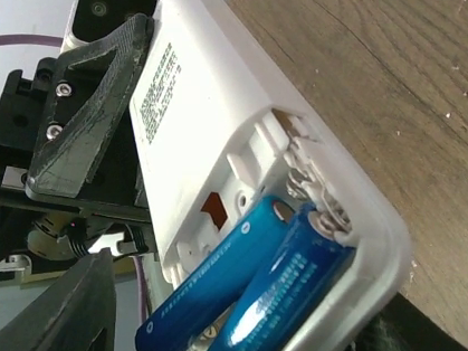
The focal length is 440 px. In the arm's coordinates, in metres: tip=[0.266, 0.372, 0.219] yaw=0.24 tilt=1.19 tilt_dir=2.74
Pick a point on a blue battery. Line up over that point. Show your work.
Blue battery: at (215, 286)
Where the gripper would land: (240, 279)
Gap right in the picture ~ 0.012 m, after correcting for the viewing angle (in raw pixels, the point is left of the landing spot)
Gap up in the picture ~ 0.002 m
Picture right, in the arm's axes = (cos(yaw), sin(yaw)) = (cos(0.24), sin(0.24)) = (0.971, 0.238)
Picture up, in the arm's axes = (-sin(yaw), cos(yaw)) = (-0.238, 0.971)
Move = gap right * picture right + gap up * picture up = 0.012 * (0.971, 0.238) + 0.002 * (-0.238, 0.971) = (0.011, 0.005) m
Target = tip + move = (0.266, 0.372) + (0.011, 0.005) = (0.277, 0.377) m
Distance to move = sqrt(0.011**2 + 0.005**2) = 0.012 m
Already lined up (within 0.02 m)? 0.012 < 0.02, so yes
